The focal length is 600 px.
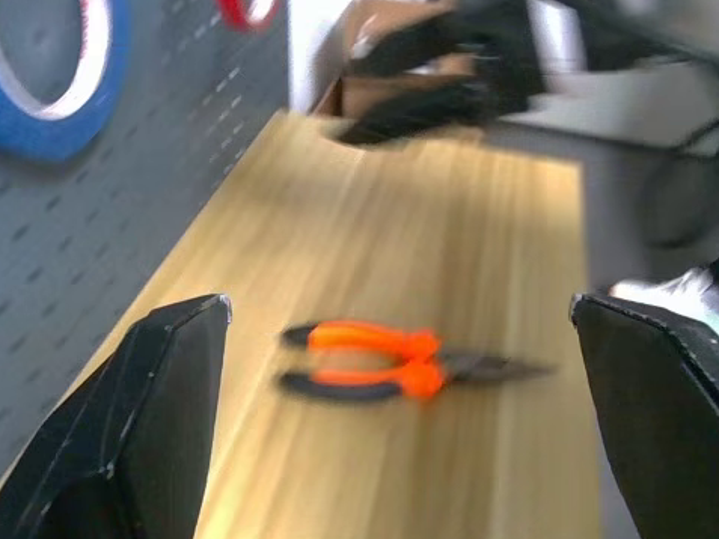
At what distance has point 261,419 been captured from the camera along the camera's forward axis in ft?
1.020

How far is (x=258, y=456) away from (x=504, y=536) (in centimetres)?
12.2

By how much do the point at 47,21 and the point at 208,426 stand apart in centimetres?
23.9

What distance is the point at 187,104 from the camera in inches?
16.23

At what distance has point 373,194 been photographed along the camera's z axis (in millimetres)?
463

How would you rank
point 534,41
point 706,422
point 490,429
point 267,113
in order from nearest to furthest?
1. point 706,422
2. point 534,41
3. point 490,429
4. point 267,113

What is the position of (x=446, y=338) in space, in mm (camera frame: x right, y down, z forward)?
(52, 41, 357)

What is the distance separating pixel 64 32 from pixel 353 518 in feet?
0.849

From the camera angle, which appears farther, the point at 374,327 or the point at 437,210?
the point at 437,210

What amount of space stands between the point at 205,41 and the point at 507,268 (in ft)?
0.878

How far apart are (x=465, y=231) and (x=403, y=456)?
0.191m

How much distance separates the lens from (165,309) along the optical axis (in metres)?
0.090

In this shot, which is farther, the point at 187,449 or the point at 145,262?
the point at 145,262

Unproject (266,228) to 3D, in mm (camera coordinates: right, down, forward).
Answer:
(-67, -30, 427)

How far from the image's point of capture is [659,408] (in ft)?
0.258

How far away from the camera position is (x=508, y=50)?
271 mm

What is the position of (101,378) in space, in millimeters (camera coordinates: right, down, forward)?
(-31, 13, 72)

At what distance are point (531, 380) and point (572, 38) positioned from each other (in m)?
0.181

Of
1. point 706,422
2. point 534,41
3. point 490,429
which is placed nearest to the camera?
point 706,422

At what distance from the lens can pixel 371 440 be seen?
0.305 m

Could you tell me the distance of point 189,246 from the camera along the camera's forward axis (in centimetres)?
41.0

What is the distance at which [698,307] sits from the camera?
1255 mm

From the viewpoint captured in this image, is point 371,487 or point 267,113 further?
point 267,113
